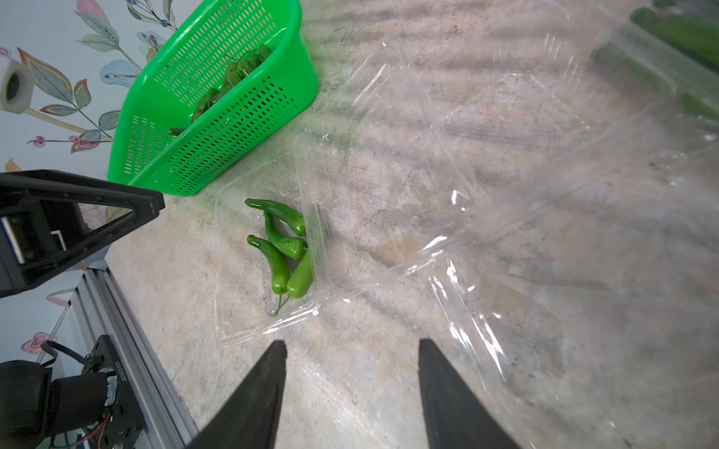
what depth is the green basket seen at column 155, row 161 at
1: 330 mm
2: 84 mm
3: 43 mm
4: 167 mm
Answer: 1
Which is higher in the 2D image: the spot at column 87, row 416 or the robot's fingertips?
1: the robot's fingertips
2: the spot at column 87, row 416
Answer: 1
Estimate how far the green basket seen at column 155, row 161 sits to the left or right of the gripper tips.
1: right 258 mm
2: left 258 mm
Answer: 2
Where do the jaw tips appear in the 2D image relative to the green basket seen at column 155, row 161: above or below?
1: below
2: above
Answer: 1
